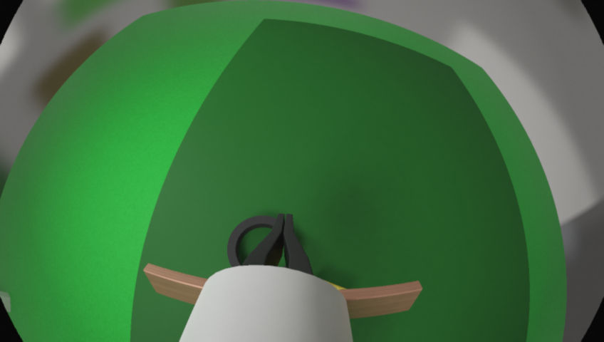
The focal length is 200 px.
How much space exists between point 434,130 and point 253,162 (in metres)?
0.470

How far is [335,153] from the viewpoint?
385mm

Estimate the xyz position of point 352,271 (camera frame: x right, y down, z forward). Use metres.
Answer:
(0.077, 0.155, 0.280)

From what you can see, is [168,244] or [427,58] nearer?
[168,244]

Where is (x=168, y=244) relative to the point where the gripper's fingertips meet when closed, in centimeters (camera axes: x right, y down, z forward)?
(-20.4, 8.1, 13.1)

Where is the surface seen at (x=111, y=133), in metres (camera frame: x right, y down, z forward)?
(-1.650, -0.324, 1.191)

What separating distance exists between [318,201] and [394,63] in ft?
2.067

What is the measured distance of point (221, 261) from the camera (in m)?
0.267

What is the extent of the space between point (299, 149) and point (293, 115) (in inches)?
3.49

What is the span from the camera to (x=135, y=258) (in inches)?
31.88

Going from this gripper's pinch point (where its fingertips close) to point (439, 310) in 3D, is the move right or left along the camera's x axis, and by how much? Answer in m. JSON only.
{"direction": "right", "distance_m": 0.261}

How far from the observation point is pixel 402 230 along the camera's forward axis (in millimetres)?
321

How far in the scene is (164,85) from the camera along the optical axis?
1.510 m

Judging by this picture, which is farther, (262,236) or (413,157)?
(413,157)

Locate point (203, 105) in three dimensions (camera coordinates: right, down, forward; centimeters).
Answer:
(-22.8, -15.2, 41.6)

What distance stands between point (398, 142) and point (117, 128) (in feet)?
6.604

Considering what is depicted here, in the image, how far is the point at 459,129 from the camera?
495 millimetres

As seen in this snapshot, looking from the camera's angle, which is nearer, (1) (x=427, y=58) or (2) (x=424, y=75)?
(2) (x=424, y=75)

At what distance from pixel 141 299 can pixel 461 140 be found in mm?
833

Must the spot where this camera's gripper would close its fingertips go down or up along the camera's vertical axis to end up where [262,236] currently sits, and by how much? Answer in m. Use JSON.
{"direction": "down", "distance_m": 0.063}

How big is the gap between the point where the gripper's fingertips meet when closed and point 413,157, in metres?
0.384

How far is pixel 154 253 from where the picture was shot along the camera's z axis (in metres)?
0.252

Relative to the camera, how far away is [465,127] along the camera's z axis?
1.668 feet

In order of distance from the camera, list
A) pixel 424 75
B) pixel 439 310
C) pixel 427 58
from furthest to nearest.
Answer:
1. pixel 427 58
2. pixel 424 75
3. pixel 439 310

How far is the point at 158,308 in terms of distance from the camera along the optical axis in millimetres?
209

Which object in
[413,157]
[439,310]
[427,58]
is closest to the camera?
[439,310]

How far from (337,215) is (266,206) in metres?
0.118
